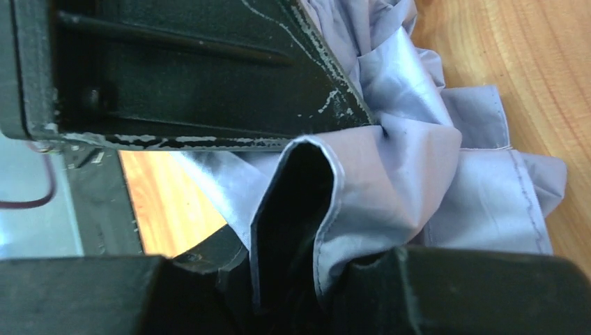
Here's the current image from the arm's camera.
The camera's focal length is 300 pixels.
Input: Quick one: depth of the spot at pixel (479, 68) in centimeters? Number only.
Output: 12
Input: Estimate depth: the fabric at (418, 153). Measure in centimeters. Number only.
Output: 8
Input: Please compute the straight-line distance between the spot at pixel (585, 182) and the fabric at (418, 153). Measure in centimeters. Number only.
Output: 7
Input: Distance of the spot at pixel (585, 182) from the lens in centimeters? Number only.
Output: 10
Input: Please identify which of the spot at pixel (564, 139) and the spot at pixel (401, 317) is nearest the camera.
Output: spot at pixel (401, 317)
